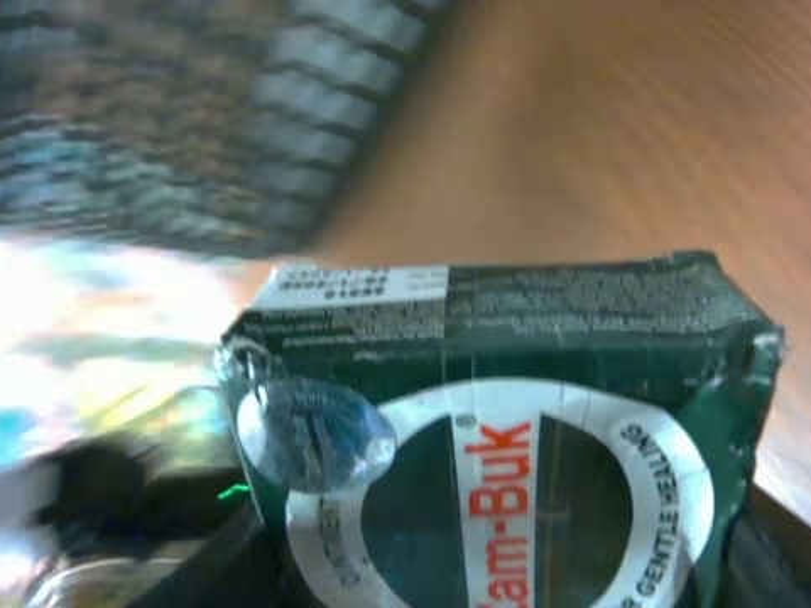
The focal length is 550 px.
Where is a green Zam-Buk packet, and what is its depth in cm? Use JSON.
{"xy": [502, 416], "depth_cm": 6.3}
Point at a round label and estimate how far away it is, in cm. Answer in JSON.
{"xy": [539, 505], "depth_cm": 6.8}
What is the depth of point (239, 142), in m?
0.411
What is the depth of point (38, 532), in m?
0.395
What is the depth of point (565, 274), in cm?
7.5
